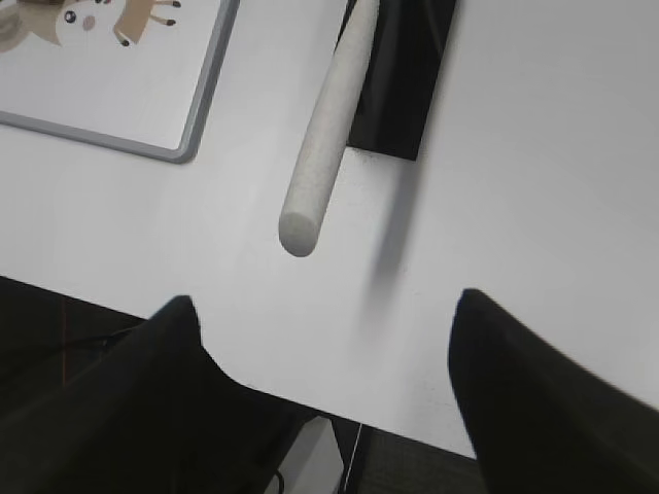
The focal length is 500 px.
The camera's distance to the handle near (323, 143) comes out to 22.1 centimeters.
The camera's distance to the spot at (214, 45) comes out to 38.6 centimeters.
The camera's distance to the spot at (534, 35) comes out to 36.7 centimeters.
The camera's distance to the spot at (380, 42) comes out to 25.7 centimeters.
The camera's distance to the spot at (78, 397) comes out to 7.7 centimeters.
The camera's distance to the spot at (567, 183) comes out to 35.2 centimeters.
From the camera, the spot at (439, 458) is more distant than the spot at (136, 429) by 88.2 centimeters.
The handle near (323, 143) lies at a distance from the spot at (136, 429) of about 15.8 centimeters.
